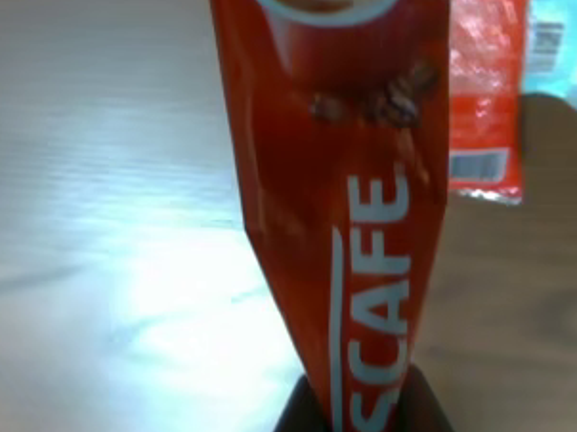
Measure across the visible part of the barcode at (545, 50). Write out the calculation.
Physical size ≈ 2.1 cm
Edge pixels: (544, 70), (547, 21)
Size in the image = sqrt((547 - 544)^2 + (70 - 21)^2) = 49 px
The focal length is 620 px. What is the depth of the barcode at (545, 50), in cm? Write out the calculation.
Distance from the camera = focal length * physical size / size in the image = 620 * 2.1 / 49 = 26.6 cm
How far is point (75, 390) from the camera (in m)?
0.339
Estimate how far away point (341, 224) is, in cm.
7.1
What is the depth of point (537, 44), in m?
0.261
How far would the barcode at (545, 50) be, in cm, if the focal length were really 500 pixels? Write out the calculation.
Distance from the camera = focal length * physical size / size in the image = 500 * 2.1 / 49 = 21.4 cm
